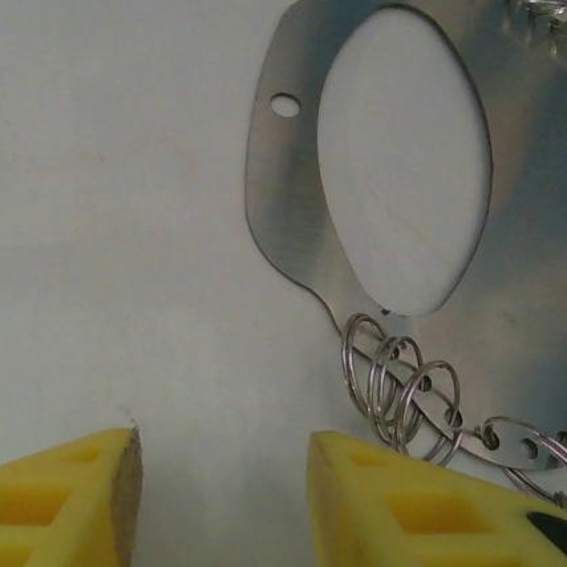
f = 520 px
1. How far from the tips of my gripper is the flat grey metal plate seen at (288, 202) (cm)? A rough figure will do.
7 cm
